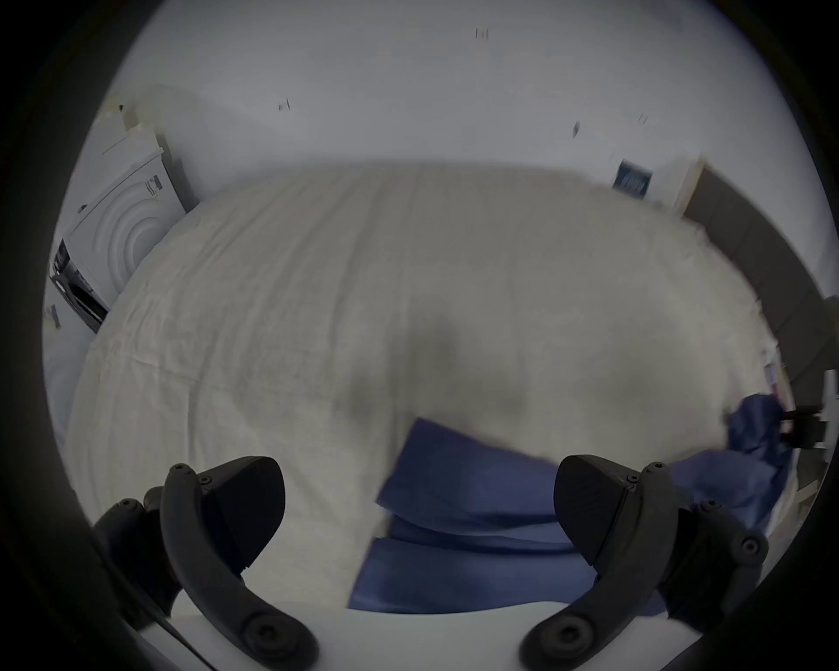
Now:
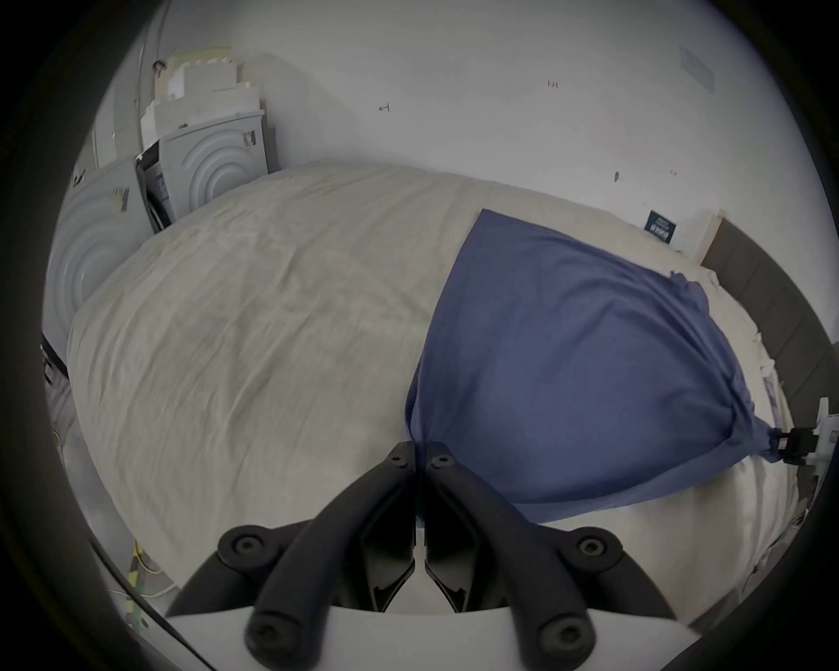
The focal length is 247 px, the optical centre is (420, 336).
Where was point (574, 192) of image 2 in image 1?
[528, 154]
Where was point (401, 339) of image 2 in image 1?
[305, 537]
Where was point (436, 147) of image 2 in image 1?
[352, 134]
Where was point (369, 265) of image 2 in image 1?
[255, 419]
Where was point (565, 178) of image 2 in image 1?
[514, 140]
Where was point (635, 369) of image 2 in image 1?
hidden
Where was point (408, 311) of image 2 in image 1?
[303, 497]
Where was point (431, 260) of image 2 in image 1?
[320, 392]
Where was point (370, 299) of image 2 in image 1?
hidden
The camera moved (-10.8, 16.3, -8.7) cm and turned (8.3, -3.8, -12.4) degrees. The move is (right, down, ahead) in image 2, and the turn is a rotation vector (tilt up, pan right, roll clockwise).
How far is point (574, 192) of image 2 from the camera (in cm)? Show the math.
In image 1: (528, 154)
Lens distortion: too large to triangulate
Depth ≈ 76.7 cm
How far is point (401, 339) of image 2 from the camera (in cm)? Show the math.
In image 1: (305, 537)
Lens distortion: too large to triangulate
Depth ≈ 21.8 cm
